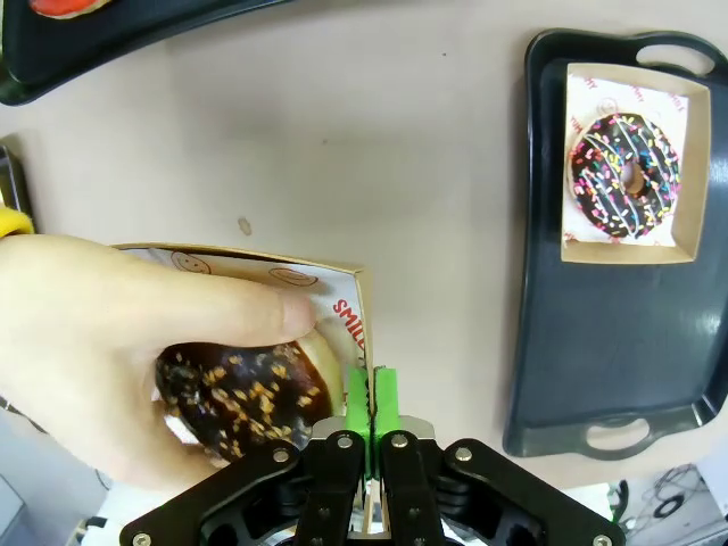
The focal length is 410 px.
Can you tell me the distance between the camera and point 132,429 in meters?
0.119

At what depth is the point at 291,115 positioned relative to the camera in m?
0.294

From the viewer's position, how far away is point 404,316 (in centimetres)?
35.6

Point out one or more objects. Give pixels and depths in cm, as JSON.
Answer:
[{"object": "choc donut", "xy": [246, 397], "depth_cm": 14.6}]

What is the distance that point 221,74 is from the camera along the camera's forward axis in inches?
11.14

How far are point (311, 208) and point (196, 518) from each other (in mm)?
274

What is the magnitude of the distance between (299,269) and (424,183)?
7.80 inches

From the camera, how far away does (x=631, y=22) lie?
231mm

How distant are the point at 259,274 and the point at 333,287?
26mm

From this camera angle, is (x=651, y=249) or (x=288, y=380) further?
(x=651, y=249)

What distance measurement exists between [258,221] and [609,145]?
10.85 inches

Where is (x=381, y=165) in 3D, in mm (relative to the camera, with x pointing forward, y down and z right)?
(304, -89, 13)

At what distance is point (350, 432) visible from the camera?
10.7cm

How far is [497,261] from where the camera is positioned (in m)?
0.327

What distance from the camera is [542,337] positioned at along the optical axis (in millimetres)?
346

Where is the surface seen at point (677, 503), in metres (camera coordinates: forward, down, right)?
(1.731, 1.349, 1.910)

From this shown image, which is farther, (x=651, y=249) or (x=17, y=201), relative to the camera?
(x=17, y=201)

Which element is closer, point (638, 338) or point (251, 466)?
point (251, 466)
